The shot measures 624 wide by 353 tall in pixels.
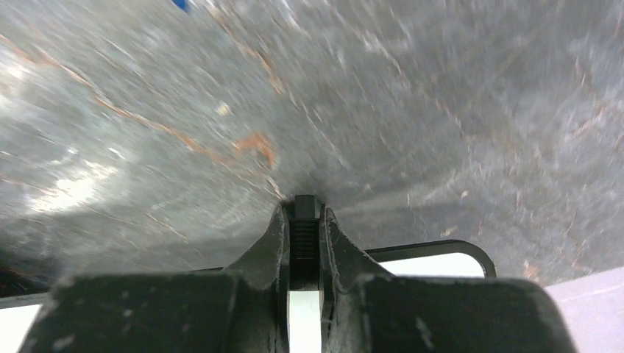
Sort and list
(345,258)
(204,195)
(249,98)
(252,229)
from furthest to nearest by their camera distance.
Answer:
(252,229)
(204,195)
(249,98)
(345,258)

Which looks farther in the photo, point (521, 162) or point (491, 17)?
point (521, 162)

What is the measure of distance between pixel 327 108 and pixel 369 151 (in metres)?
0.029

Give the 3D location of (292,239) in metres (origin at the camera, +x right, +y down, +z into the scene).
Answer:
(-0.006, 0.019, 0.099)

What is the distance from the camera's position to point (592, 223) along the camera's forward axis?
0.654 ft

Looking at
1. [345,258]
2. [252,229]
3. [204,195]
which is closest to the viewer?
[345,258]

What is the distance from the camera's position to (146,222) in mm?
146

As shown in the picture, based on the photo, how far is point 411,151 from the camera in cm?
13.3

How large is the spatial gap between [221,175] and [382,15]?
0.271 feet

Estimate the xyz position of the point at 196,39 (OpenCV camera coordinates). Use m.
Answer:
(-0.033, -0.040, 0.090)

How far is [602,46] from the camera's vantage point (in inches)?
4.26

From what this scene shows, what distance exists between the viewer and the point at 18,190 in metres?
0.122

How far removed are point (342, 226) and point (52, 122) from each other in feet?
0.420

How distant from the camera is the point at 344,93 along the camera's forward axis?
0.109 m

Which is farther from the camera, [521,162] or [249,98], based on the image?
[521,162]

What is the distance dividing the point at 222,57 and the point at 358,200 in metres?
0.090

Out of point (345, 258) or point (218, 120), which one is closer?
point (345, 258)

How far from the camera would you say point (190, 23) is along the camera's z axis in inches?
3.42

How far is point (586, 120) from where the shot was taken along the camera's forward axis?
0.438 feet

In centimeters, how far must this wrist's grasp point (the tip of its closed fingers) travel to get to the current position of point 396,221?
5.3

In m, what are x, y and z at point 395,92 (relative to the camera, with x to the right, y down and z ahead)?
(0.030, -0.030, 0.111)

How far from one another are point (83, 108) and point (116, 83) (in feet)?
0.051

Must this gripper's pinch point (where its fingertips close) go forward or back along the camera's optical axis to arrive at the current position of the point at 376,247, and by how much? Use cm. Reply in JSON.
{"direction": "forward", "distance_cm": 3.9}

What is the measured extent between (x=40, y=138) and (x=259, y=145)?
0.242ft

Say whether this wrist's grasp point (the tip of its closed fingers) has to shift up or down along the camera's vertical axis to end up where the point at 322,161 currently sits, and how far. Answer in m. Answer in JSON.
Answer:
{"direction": "up", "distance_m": 0.023}

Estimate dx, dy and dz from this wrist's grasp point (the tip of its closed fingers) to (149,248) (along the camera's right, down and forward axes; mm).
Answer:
(-80, 19, 11)

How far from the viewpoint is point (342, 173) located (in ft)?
0.453
